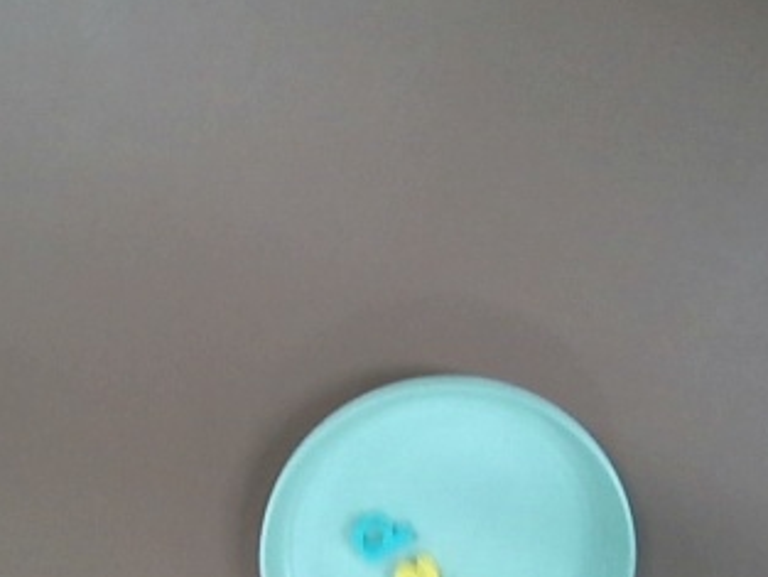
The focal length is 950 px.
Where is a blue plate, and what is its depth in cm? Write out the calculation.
Location: (504, 484)
Endpoints: (261, 556), (634, 556)
Size in pixels = 634 − 261 = 373 px
Physical size ≈ 19.8 cm
Distance from the camera = focal length × physical size / size in pixels = 950 × 19.8 / 373 = 50.4 cm
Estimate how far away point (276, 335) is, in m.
0.509
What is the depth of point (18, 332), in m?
0.518
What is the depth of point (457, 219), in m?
0.490
